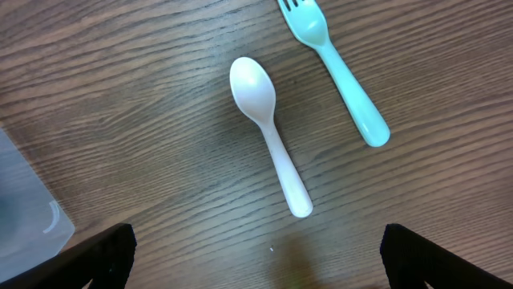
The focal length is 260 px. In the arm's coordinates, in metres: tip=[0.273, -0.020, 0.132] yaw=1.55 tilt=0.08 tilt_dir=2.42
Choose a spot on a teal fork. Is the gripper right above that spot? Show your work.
Teal fork: at (303, 15)
Spot straight below the gripper: (246, 125)
Offset right in the picture ~ 0.041 m
Offset up in the picture ~ 0.087 m
Picture right, in the arm's axes = (cos(yaw), sin(yaw)) = (cos(1.55), sin(1.55)) = (0.021, 1.000)
Picture up, in the arm's axes = (-sin(yaw), cos(yaw)) = (-1.000, 0.021)
Move = offset right * picture right + offset up * picture up = 0.041 * (0.021, 1.000) + 0.087 * (-1.000, 0.021) = (-0.086, 0.043) m
New position = tip + move = (0.273, -0.020) + (-0.086, 0.043) = (0.187, 0.023) m
Distance to move = sqrt((-0.086)**2 + 0.043**2) = 0.096 m
Lined up (within 0.02 m)? 0.096 >= 0.02, so no
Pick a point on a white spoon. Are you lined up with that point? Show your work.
White spoon: at (253, 91)
Spot straight below the gripper: (246, 125)
Offset right in the picture ~ 0.005 m
Offset up in the picture ~ 0.032 m
Picture right, in the arm's axes = (cos(yaw), sin(yaw)) = (cos(1.55), sin(1.55)) = (0.021, 1.000)
Picture up, in the arm's axes = (-sin(yaw), cos(yaw)) = (-1.000, 0.021)
Move = offset right * picture right + offset up * picture up = 0.005 * (0.021, 1.000) + 0.032 * (-1.000, 0.021) = (-0.032, 0.006) m
New position = tip + move = (0.273, -0.020) + (-0.032, 0.006) = (0.241, -0.014) m
Distance to move = sqrt((-0.032)**2 + 0.006**2) = 0.033 m
Lined up (within 0.02 m)? 0.033 >= 0.02, so no
